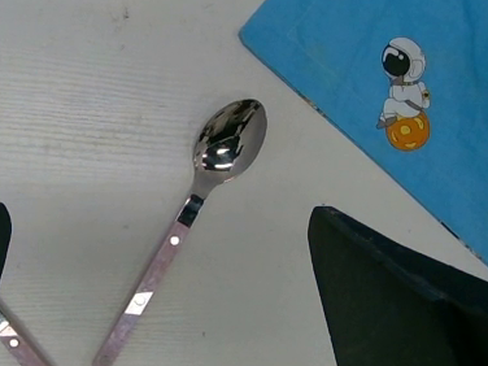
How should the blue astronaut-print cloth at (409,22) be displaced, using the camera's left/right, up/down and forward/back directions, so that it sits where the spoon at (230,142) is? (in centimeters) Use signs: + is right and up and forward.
[-14.1, -9.2, -4.7]
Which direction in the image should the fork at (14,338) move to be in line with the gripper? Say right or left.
right
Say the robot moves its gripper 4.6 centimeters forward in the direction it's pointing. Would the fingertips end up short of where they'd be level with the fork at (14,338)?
no
